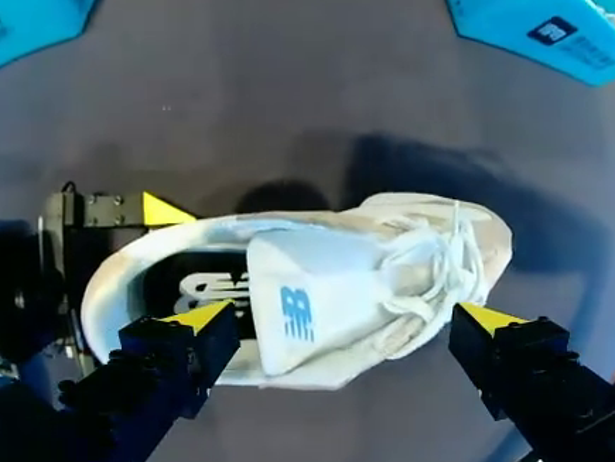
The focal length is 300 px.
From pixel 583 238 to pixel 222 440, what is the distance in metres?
0.513

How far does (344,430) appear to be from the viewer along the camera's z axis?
0.238 meters

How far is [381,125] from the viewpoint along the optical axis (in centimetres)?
23.5

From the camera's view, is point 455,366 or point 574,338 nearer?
point 455,366

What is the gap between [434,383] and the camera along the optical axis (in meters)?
0.252

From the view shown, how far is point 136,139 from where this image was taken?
20.3cm

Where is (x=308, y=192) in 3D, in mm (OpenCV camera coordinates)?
(1, -29, 227)

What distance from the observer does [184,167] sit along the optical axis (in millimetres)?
211

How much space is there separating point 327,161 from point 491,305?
22.3 centimetres

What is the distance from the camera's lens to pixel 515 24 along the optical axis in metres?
0.203

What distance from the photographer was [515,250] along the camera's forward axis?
26.5 centimetres

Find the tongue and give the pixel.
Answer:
[297,301]

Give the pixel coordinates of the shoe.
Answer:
(340, 259)

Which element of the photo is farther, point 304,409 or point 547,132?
point 547,132

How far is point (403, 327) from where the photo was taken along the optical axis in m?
0.149

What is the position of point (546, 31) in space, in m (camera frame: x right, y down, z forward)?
(0.268, -0.223, 0.198)

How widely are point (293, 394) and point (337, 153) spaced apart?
20.6 centimetres

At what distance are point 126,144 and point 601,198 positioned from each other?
24.86 inches

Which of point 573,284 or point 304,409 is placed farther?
point 573,284
